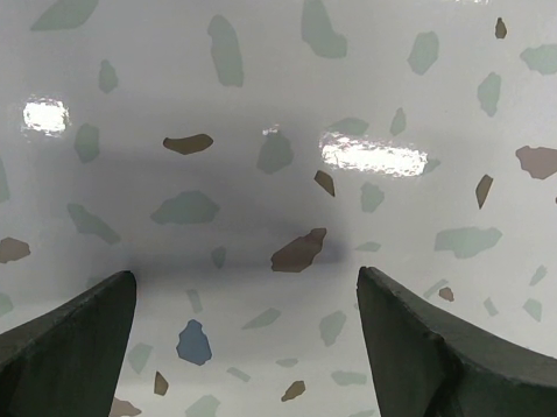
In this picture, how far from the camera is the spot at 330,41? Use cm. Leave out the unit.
12.6
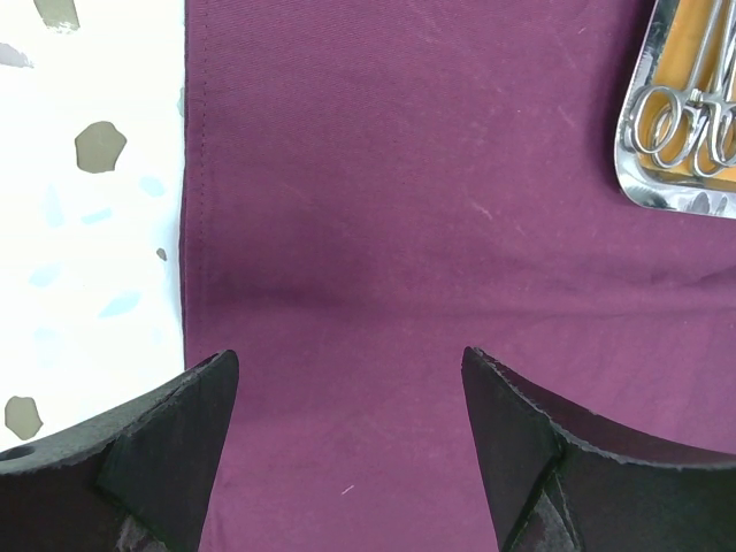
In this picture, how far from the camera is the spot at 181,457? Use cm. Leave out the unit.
10.2
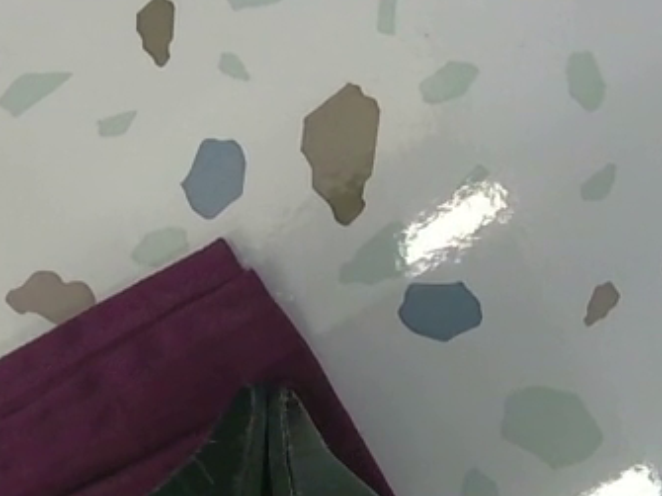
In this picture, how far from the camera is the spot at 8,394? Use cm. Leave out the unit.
15.0
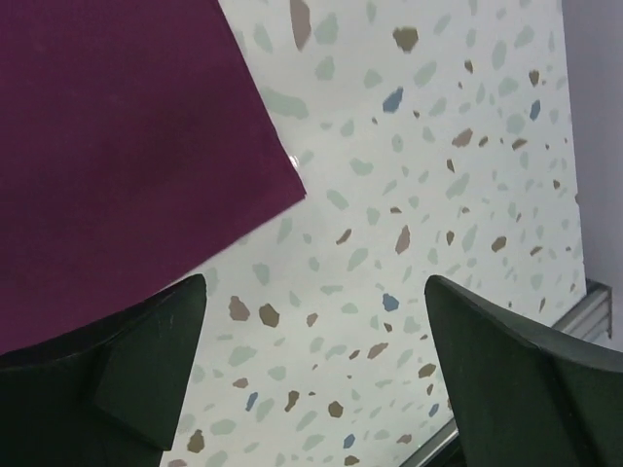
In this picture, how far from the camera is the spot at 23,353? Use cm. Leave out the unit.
7.5
